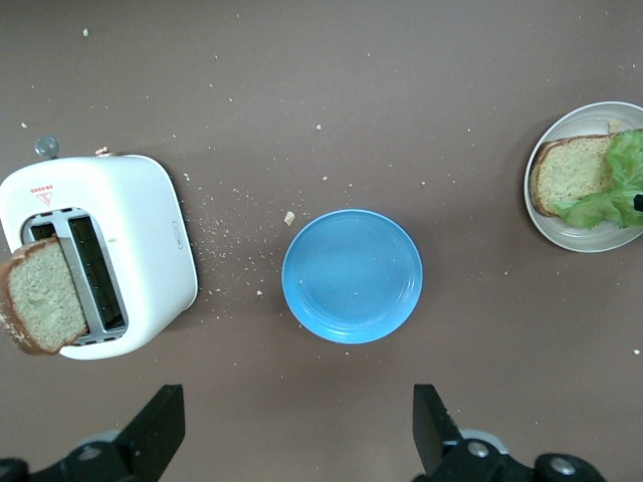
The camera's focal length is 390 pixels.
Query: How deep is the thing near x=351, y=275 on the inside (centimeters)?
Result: 1.6
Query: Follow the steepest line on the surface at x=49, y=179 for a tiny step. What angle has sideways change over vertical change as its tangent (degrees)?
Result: 85
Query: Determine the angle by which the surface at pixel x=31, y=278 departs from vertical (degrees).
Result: 0
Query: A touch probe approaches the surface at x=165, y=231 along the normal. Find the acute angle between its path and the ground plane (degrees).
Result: 1
